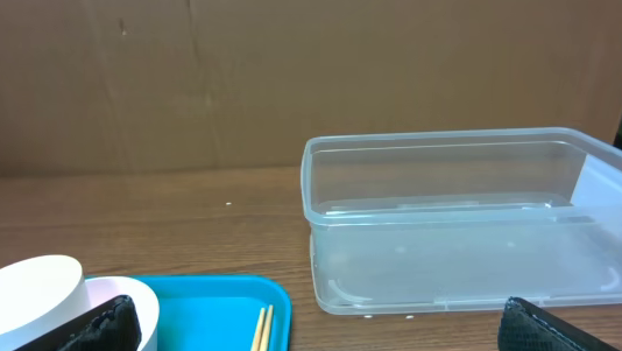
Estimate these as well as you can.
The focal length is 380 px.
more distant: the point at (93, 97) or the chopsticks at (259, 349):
The point at (93, 97)
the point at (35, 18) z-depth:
537 millimeters
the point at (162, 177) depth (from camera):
626 millimeters
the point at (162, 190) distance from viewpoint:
581 millimeters
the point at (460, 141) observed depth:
437 millimeters
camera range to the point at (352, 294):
330 millimeters
